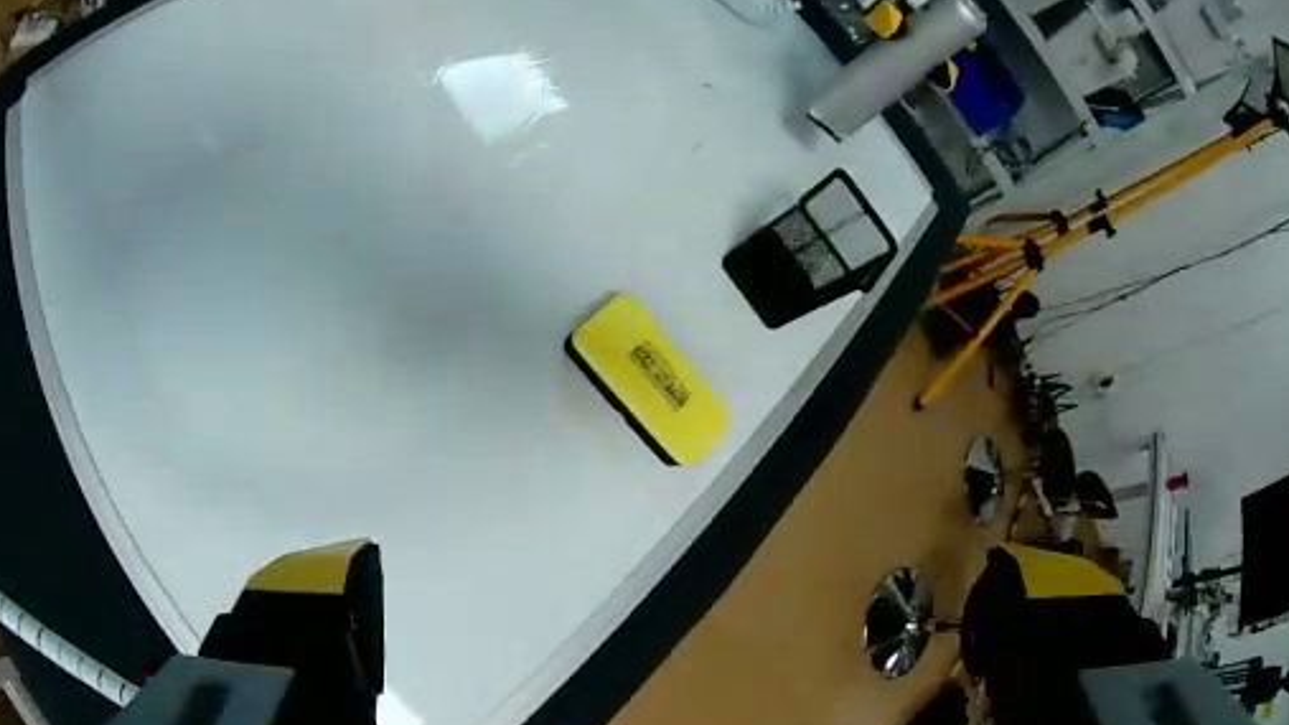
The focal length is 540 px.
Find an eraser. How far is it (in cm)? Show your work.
Location: (649, 377)
Endpoints: (590, 312), (713, 450)
Apparent size = sqrt((713 - 590)**2 + (450 - 312)**2) = 185 px
Real size ~ 11.5 cm
Distance = focal length * real size / apparent size = 540 * 11.5 / 185 = 33.6 cm
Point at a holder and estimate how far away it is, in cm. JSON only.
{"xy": [812, 245], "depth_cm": 35.9}
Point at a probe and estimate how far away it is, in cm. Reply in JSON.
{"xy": [898, 75], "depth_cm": 39.5}
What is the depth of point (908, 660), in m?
1.371
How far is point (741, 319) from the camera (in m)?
0.412
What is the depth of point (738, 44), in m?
0.548
